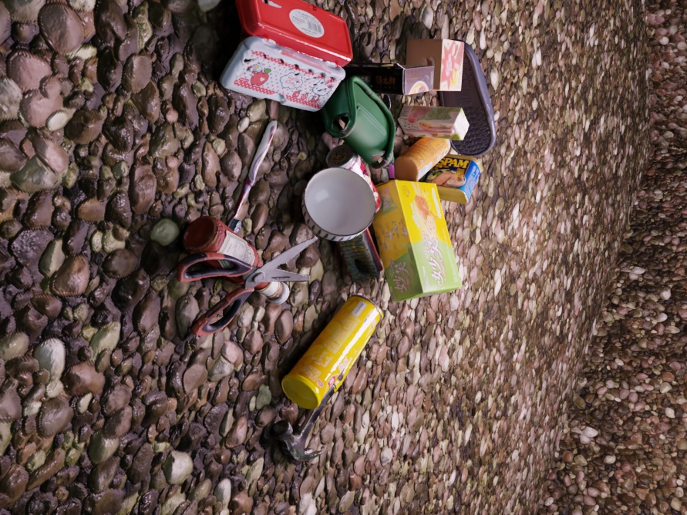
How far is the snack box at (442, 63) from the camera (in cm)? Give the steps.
Edges: (405, 65), (462, 65)
Actual size parallel to the image plane ≈ 10.9 cm
Size in the image = 462 - 405 = 57 px
Focal length ≈ 710 px
Depth = focal length · actual size / size in the image = 710 · 10.9 / 57 = 135.8 cm
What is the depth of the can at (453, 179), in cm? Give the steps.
Edges: (463, 155), (442, 199)
Actual size parallel to the image plane ≈ 10.1 cm
Size in the image = √((463 - 442)² + (199 - 155)²) = 49 px
Depth = focal length · actual size / size in the image = 710 · 10.1 / 49 = 146.3 cm
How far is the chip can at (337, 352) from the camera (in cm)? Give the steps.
Edges: (373, 303), (294, 403)
Actual size parallel to the image plane ≈ 21.4 cm
Size in the image = √((373 - 294)² + (403 - 303)²) = 127 px
Depth = focal length · actual size / size in the image = 710 · 21.4 / 127 = 119.6 cm
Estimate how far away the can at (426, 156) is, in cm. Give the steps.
Edges: (397, 179), (442, 138)
Actual size parallel to the image plane ≈ 11.8 cm
Size in the image = √((442 - 397)² + (179 - 138)²) = 61 px
Depth = focal length · actual size / size in the image = 710 · 11.8 / 61 = 137.3 cm
